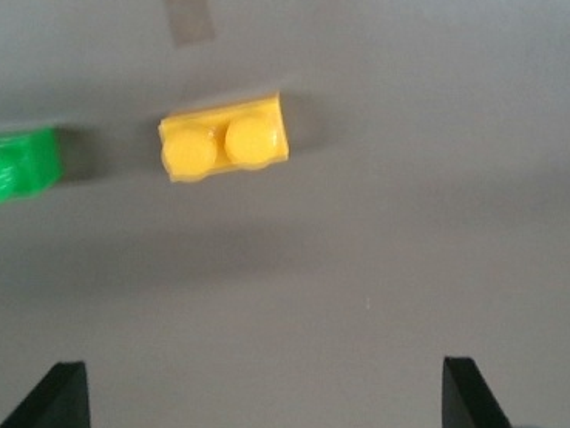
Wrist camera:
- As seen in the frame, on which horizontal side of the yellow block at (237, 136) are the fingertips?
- right
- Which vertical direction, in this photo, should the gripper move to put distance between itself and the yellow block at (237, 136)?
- down
